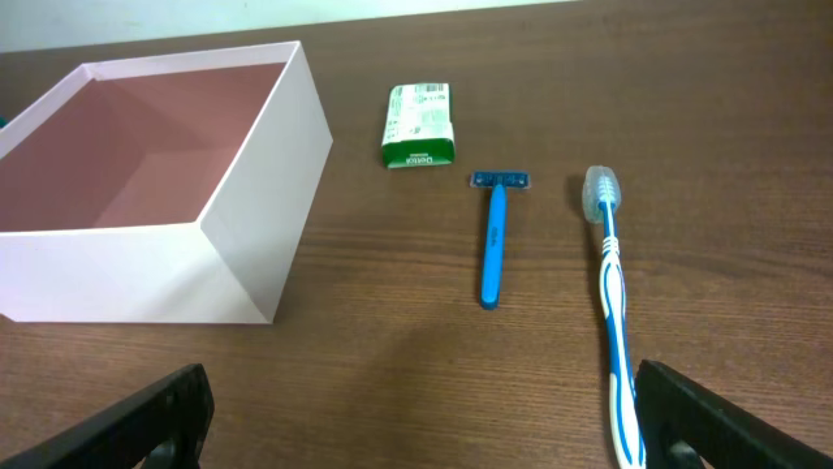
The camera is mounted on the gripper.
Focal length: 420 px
In this wrist-cam shot, is the blue razor at column 499, row 180 right of the fingers? (yes/no) -> yes
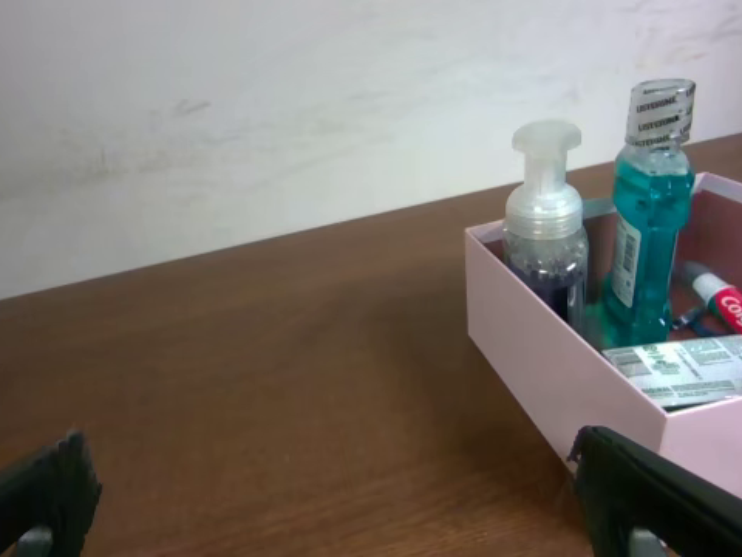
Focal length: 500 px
In this wrist-cam shot, is the mouthwash bottle at column 653, row 187 right of the fingers? (yes/no) -> yes
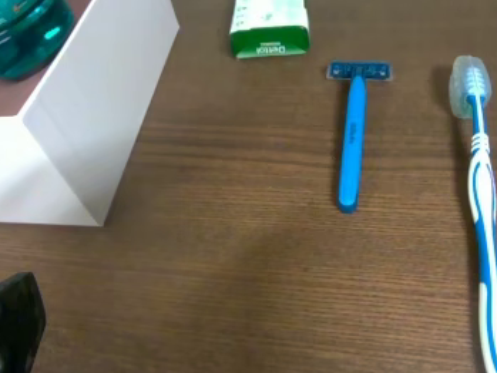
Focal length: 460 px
In this wrist-cam shot, is the blue razor at column 358, row 71 right of the fingers? (yes/no) -> yes
